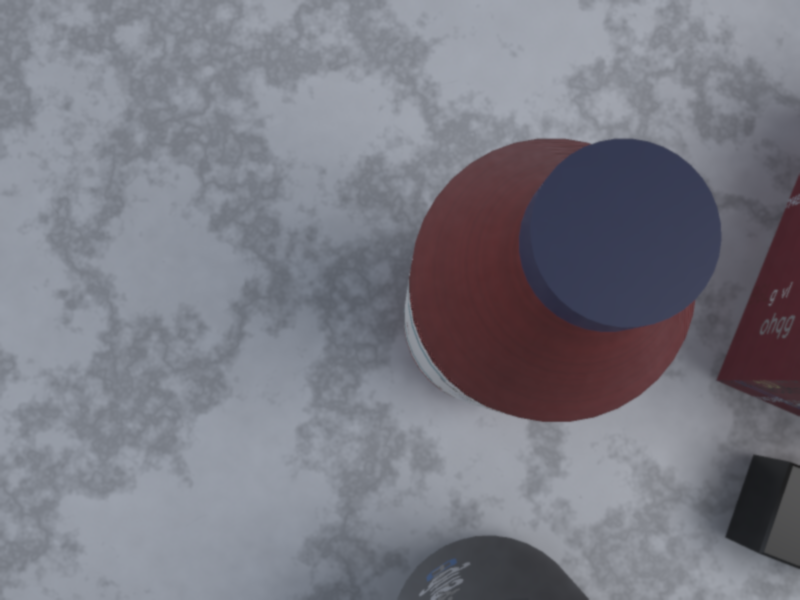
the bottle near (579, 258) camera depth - 138 mm
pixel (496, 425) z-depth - 340 mm
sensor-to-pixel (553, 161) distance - 180 mm
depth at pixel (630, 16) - 355 mm
